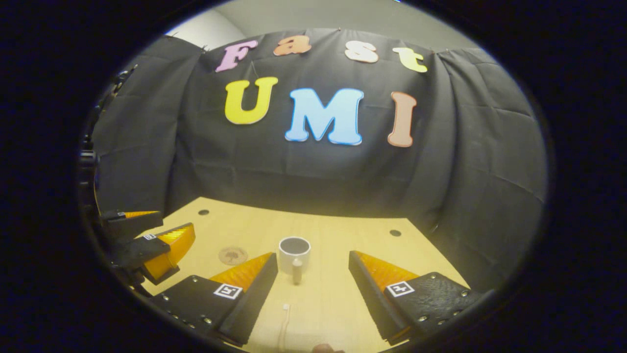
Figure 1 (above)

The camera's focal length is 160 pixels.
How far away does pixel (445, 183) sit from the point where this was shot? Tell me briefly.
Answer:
Approximately 65.7 cm.
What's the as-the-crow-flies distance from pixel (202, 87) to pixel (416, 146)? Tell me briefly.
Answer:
Around 131.0 cm, point to point.
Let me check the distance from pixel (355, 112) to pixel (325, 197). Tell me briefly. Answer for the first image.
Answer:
Close to 47.1 cm.
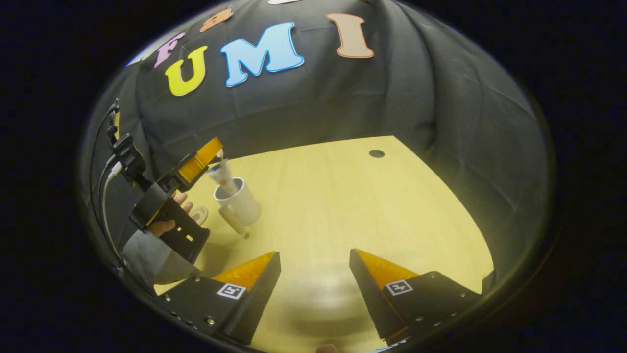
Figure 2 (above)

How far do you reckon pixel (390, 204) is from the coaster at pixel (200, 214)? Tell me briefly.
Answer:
Best guess: 52.5 cm.
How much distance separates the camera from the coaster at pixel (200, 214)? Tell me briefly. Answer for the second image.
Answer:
37.3 cm from the camera.
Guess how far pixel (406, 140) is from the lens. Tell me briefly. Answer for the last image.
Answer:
Estimated at 63.6 cm.
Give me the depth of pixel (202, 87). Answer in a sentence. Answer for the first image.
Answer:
Its depth is about 63.3 cm.
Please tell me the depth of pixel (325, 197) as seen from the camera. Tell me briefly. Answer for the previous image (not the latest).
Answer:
Approximately 73.2 cm.
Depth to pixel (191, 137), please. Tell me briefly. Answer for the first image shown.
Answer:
Close to 71.3 cm.
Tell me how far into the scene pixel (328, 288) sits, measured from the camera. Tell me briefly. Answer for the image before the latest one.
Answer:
Depth: 30.3 cm.
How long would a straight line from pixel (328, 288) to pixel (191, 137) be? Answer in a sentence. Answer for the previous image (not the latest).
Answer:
They're about 107.8 cm apart.
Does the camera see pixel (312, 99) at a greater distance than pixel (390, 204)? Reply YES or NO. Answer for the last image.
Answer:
YES
